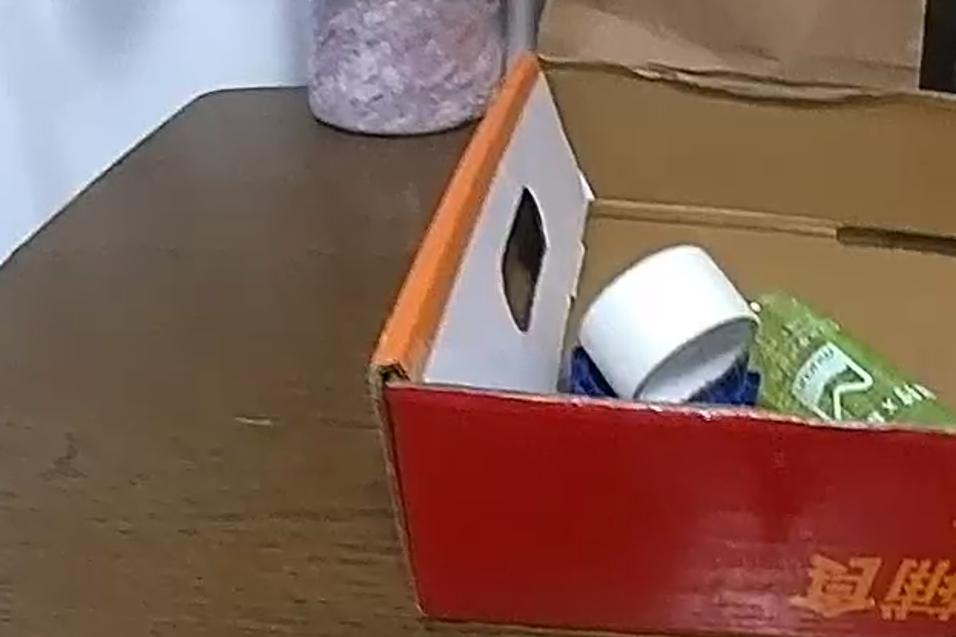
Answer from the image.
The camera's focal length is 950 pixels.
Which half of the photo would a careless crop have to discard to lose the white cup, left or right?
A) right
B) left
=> A) right
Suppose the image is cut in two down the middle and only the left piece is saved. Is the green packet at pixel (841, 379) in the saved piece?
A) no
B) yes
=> A) no
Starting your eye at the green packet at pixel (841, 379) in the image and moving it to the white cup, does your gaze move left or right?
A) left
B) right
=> A) left
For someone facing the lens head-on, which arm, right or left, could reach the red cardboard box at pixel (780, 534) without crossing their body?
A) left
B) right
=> A) left
